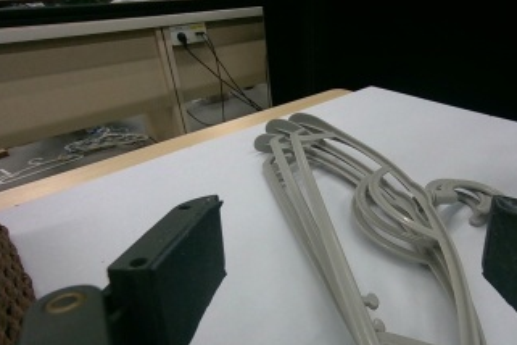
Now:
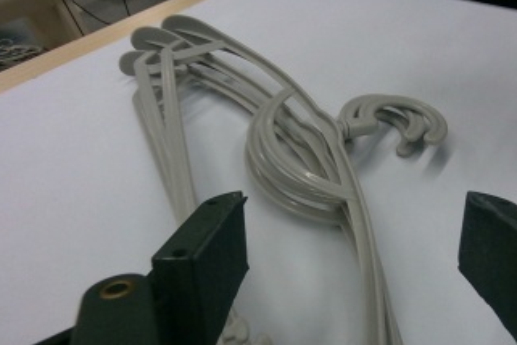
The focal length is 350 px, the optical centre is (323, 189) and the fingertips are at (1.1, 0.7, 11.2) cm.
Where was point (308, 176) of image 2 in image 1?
[406, 220]
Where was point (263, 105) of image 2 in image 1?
[365, 177]
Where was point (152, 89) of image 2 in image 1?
[285, 158]
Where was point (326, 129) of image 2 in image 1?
[417, 195]
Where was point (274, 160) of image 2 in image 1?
[376, 209]
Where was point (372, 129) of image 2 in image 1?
[453, 199]
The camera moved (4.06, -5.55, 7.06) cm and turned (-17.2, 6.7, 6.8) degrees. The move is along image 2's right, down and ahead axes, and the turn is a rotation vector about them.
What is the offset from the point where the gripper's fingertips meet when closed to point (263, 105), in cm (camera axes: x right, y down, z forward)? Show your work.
Same point in image 1: (365, 177)
Lens distortion: small
Without the rotation = (365, 177) rotated by (17.2, -6.7, -6.8) degrees = (317, 65)
Parallax in x = 317 − 263 = 54 px
Pixels from centre = 317 − 323 = -6 px
Depth = (focal length × move right − pixels from centre × move ahead) / parallax = (350 × 4.06 − (-6) × 7.06) / 54 = (1421 − (-42.36)) / 54 = 1463.36 / 54 = 27.1 cm
Right of the camera = (x − centre x) × depth / focal length = (263 − 323) × 27.1 / 350 = -4.6 cm
Down from the camera = (y − centre y) × depth / focal length = (105 − 189) × 27.1 / 350 = -6.5 cm
Offset = (right, down, depth) − fingertips = (-4.6, -6.5, 27.1) − (1.1, 0.7, 11.2) = (-5.7, -7.2, 15.9) cm
Between the fingers? no
